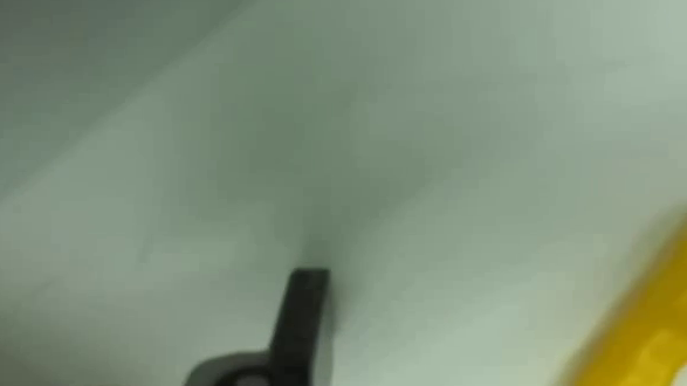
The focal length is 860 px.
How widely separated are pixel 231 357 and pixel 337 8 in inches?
2.72

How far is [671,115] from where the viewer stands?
0.153 metres

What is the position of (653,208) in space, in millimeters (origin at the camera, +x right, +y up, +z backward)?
(58, -3, -159)

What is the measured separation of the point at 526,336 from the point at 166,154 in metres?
0.077

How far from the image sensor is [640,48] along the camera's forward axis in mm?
150

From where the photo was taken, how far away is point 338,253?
163 mm

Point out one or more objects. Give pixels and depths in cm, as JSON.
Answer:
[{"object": "yellow toy fry", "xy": [673, 332], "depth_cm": 16.0}]

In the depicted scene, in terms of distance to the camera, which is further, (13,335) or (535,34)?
(13,335)

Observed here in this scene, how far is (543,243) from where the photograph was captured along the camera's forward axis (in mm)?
161

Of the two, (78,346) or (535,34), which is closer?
(535,34)

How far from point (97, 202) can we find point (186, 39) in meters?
0.035

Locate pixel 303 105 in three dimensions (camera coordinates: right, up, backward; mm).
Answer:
(-7, 16, -155)

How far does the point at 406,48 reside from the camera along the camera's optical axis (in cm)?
15.1

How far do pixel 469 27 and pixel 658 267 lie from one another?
0.059 metres

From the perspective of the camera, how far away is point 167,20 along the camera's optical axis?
0.151 metres

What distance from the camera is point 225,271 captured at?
16.4 centimetres

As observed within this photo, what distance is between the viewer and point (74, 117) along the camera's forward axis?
0.156 m
